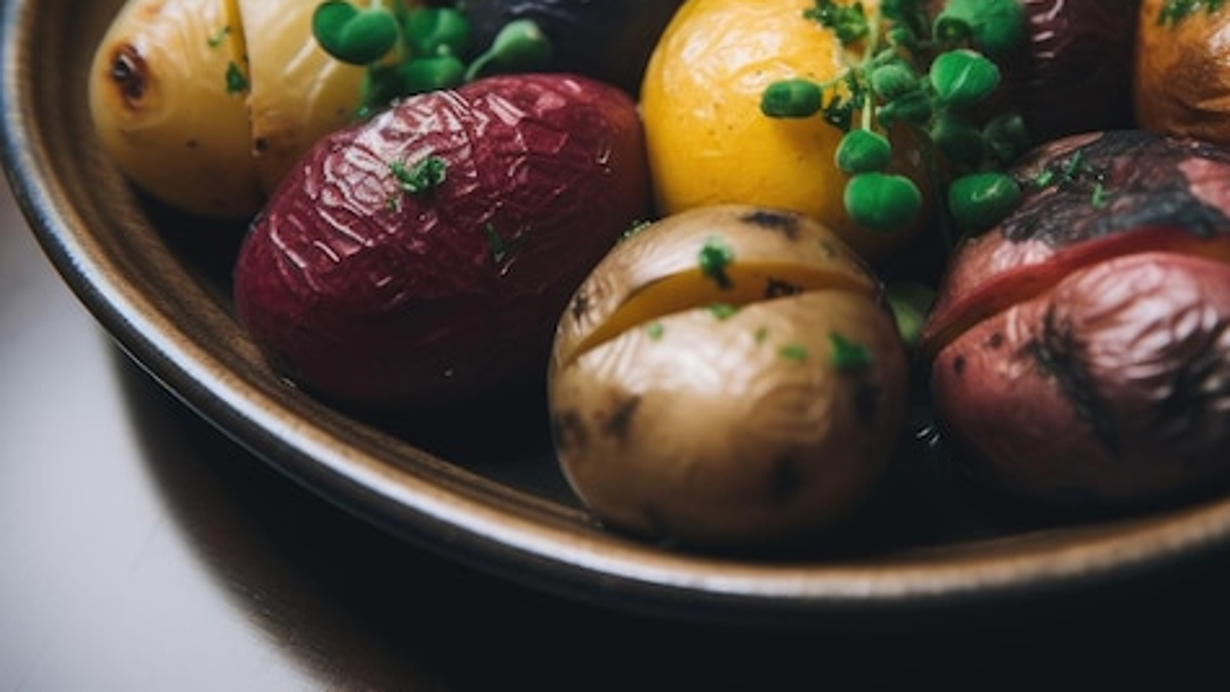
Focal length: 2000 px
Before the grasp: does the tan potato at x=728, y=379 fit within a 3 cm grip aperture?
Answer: No.
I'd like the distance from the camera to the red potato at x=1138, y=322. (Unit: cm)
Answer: About 26.5 cm.
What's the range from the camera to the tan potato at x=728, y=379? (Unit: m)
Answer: About 0.264 m.
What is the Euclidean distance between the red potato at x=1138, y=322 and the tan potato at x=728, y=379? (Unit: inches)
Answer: About 2.2 in.
